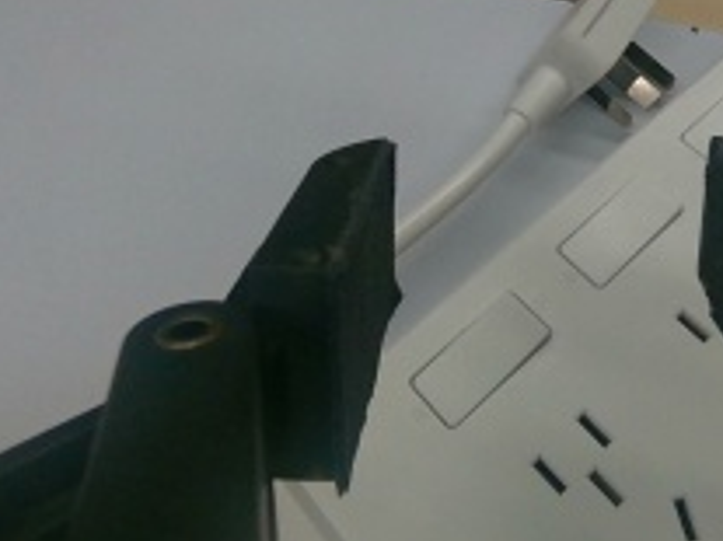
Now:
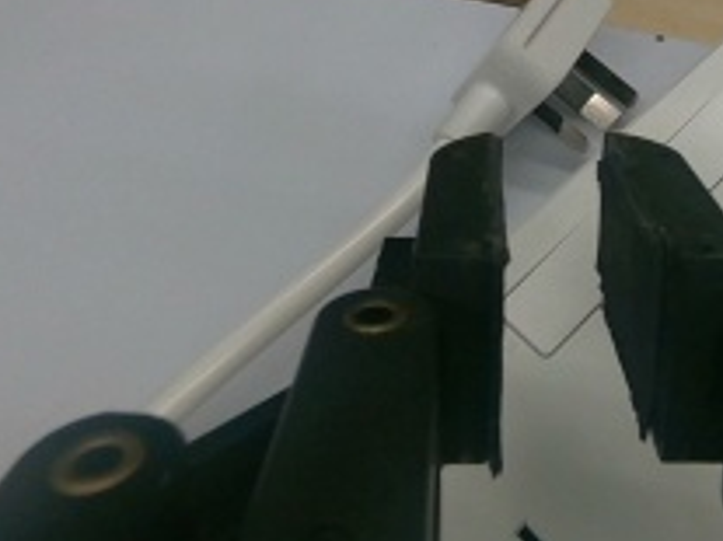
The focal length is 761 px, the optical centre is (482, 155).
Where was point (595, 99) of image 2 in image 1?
[640, 82]
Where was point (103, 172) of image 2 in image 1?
[220, 137]
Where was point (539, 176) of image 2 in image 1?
[590, 146]
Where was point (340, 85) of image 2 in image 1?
[417, 67]
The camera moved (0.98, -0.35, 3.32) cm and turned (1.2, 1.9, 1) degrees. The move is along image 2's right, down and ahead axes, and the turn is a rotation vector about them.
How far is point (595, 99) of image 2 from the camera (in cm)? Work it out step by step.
Same point in image 1: (640, 82)
Lens distortion: small
Corrected for the turn = (640, 82) rotated by (-1.2, -1.9, -1) degrees = (612, 96)
Disparity in x = 612 − 595 = 17 px
Pixels from centre = 612 − 482 = 130 px
Depth = (focal length × move right − pixels from centre × move ahead) ÷ disparity = (761 × 0.98 − 130 × 3.32) ÷ 17 = (745.78 − 431.6) ÷ 17 = 314.18 ÷ 17 = 18.5 cm
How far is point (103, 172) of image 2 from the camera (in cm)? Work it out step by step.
Same point in image 1: (220, 137)
Lens distortion: small
Corrected for the turn = (220, 137) rotated by (-1.2, -1.9, -1) degrees = (191, 158)
Disparity in x = 191 − 103 = 88 px
Pixels from centre = 191 − 482 = -291 px
Depth = (focal length × move right − pixels from centre × move ahead) ÷ disparity = (761 × 0.98 − (-291) × 3.32) ÷ 88 = (745.78 − (-966.12)) ÷ 88 = 1711.9 ÷ 88 = 19.5 cm
